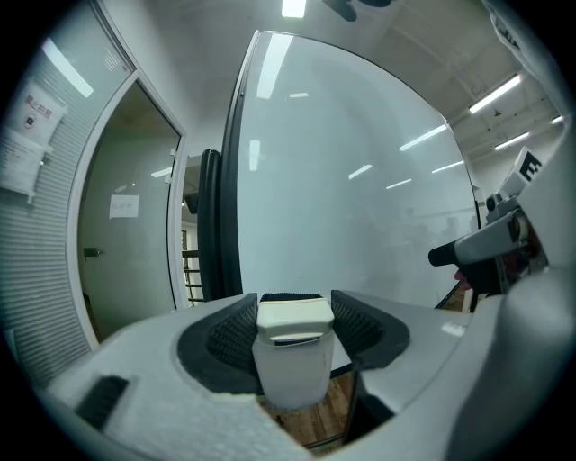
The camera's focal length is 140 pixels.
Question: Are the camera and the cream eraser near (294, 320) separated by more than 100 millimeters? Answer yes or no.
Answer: no

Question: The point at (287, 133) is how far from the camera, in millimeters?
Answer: Maybe 157 millimeters.

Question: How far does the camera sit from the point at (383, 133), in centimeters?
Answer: It's about 20.0 centimeters away.

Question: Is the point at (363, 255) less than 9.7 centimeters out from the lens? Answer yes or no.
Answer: no

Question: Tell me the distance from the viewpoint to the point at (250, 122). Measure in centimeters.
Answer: Around 14.8 centimeters.

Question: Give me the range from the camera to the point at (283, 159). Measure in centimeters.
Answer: Depth: 15.4 centimeters.

